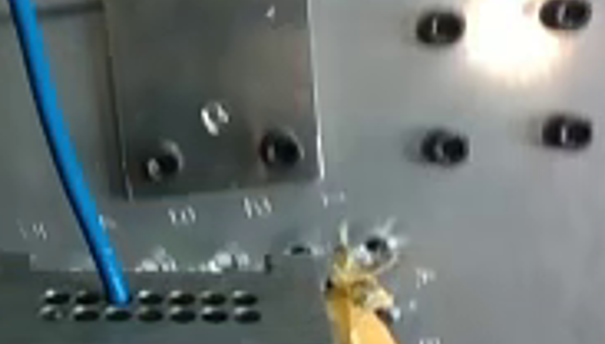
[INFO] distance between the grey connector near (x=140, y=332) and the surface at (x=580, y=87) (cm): 17.8
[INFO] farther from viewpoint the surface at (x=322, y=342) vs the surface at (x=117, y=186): surface at (x=117, y=186)
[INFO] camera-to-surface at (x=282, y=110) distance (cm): 25.5
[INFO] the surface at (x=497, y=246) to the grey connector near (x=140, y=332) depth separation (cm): 15.4
